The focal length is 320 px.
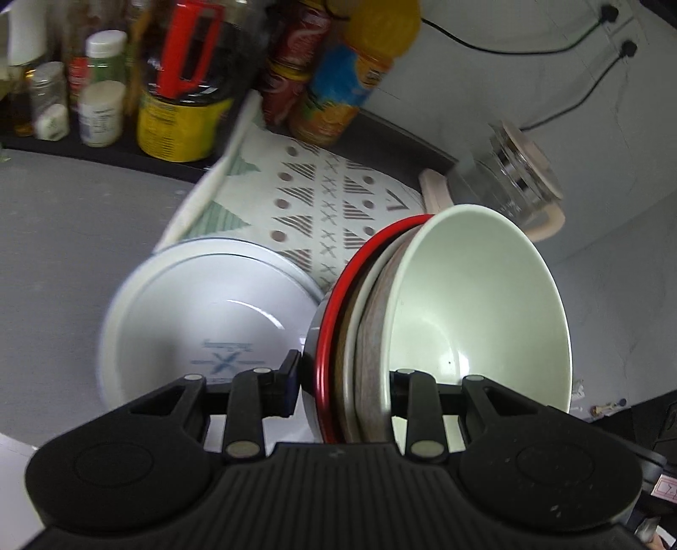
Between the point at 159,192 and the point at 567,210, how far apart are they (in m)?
0.913

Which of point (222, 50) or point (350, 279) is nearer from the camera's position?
point (350, 279)

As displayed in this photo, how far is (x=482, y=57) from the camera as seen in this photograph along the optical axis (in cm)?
34.7

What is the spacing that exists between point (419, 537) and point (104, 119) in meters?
0.378

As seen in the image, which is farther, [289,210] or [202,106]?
[289,210]

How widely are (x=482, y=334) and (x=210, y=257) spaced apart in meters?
0.211

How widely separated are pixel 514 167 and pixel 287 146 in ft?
1.023

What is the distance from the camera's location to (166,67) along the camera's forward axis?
0.612 ft

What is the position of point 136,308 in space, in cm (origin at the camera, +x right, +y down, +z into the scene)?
(-14.4, 1.9, 19.6)

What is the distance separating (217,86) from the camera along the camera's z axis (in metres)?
0.227

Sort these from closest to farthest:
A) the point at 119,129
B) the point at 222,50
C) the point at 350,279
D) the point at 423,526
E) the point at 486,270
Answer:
the point at 423,526, the point at 350,279, the point at 486,270, the point at 222,50, the point at 119,129

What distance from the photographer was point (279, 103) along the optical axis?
0.367 metres

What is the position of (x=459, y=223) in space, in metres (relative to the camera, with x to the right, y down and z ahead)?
(0.065, -0.030, 0.154)

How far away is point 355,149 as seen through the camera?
0.453 m

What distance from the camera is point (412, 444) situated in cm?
6.2

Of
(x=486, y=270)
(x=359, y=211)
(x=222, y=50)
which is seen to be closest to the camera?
(x=486, y=270)

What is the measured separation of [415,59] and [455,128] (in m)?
0.161

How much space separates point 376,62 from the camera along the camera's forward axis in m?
0.302

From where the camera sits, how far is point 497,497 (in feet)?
0.138

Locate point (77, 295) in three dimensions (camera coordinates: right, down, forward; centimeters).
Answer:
(-22.7, 1.3, 20.8)

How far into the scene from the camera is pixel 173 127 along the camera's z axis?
0.238 m

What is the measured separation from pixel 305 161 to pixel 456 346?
30.9 centimetres

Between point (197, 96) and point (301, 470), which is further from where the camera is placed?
point (197, 96)
